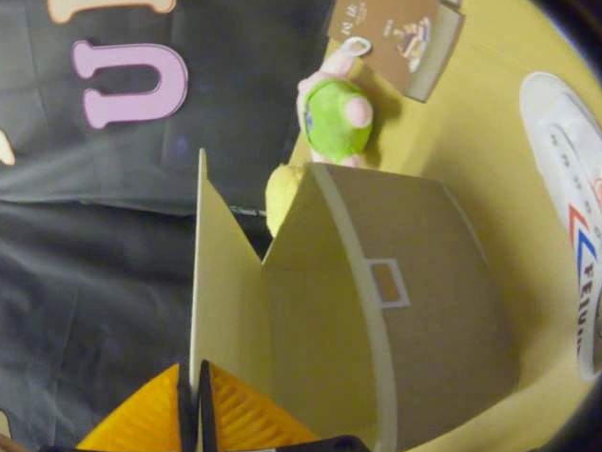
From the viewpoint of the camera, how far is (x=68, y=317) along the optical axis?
27.76 inches

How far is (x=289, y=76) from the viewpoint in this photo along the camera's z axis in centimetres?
75.0

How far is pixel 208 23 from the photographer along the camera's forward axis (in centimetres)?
58.0

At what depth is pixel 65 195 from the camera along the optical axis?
3.052ft

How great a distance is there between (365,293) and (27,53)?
968mm

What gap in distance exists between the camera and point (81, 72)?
585 millimetres

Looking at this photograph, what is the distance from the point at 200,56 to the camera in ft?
2.141

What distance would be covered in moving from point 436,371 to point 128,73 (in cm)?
89.4

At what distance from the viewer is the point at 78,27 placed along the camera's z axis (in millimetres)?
469

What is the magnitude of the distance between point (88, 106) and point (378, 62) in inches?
30.60

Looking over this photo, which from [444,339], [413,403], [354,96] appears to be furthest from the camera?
[354,96]

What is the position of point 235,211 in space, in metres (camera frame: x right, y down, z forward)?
(-0.237, -0.060, 1.120)

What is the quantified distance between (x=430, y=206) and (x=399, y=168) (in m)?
0.153

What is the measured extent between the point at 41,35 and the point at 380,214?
89.2 cm

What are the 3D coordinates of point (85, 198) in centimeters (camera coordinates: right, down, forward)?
(-79.2, -13.5, 96.1)

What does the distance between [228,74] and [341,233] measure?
0.702m

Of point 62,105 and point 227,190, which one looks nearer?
point 62,105

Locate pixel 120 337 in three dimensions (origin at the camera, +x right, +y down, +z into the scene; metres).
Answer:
(-0.494, 0.370, 0.726)

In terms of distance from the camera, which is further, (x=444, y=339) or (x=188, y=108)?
(x=188, y=108)

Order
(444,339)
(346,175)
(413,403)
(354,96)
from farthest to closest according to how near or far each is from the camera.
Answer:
(354,96), (346,175), (444,339), (413,403)

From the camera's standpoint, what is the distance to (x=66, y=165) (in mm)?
824

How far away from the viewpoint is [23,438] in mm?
418

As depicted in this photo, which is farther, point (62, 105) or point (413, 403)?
point (62, 105)
